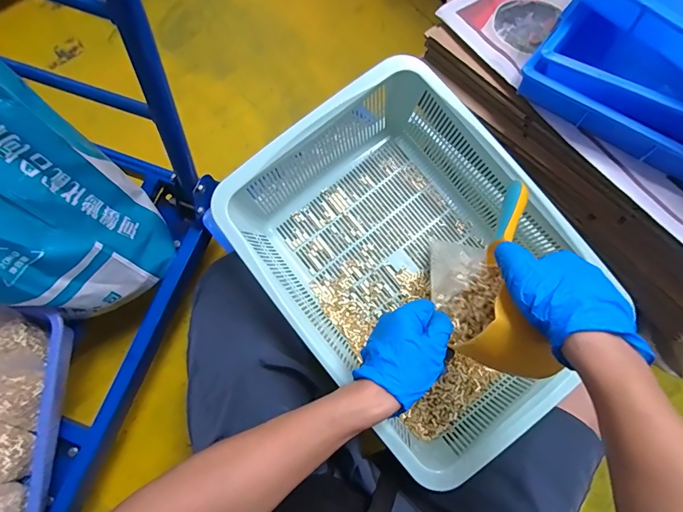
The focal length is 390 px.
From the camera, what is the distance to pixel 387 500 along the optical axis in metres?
0.420

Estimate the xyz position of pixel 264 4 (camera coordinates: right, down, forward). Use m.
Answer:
(-0.193, -0.633, 0.975)

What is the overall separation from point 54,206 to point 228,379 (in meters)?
0.318

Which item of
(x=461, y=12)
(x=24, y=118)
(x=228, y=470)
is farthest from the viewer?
(x=461, y=12)

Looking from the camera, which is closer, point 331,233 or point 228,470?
point 228,470

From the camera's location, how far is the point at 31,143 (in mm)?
466

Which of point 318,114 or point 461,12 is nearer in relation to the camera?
point 318,114

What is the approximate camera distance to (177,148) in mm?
558

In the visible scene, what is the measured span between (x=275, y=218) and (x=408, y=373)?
0.309m

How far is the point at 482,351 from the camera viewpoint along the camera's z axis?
333 mm

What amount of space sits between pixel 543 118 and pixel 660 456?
406 mm

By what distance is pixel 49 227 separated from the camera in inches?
19.52

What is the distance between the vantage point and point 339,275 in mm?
548

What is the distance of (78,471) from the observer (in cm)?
58.4

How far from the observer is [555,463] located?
429mm

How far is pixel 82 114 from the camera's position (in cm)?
78.6

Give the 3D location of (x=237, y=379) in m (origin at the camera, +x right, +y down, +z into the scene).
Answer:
(-0.124, 0.148, 0.464)

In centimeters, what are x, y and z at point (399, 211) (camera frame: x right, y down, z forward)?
(8.4, -6.4, 56.3)

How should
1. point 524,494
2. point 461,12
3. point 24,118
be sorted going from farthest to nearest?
point 461,12 > point 24,118 > point 524,494

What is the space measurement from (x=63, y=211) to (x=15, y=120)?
0.118 metres

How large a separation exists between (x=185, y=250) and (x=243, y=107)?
41.7 centimetres

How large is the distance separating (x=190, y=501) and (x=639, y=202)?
54.0 cm

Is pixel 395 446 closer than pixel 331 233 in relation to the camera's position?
Yes
